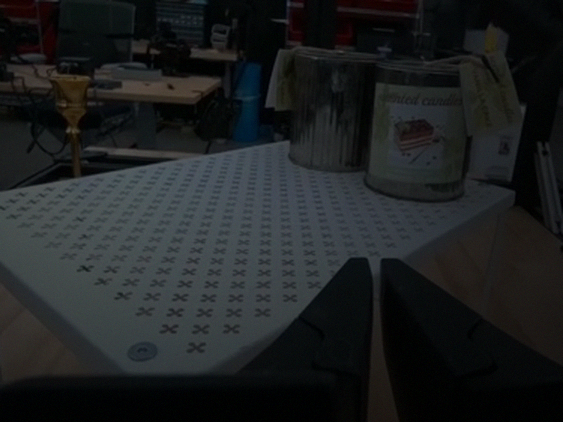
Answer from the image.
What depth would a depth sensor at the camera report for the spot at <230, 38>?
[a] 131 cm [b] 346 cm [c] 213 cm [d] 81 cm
b
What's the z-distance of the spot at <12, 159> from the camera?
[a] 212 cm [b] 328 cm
b
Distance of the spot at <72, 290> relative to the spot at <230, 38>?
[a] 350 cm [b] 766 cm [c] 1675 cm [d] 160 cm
a
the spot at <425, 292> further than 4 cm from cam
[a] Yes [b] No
a
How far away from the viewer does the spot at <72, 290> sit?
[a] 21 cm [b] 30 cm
a
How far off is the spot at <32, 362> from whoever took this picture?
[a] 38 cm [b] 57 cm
a
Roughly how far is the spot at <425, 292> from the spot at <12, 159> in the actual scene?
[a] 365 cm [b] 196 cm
a
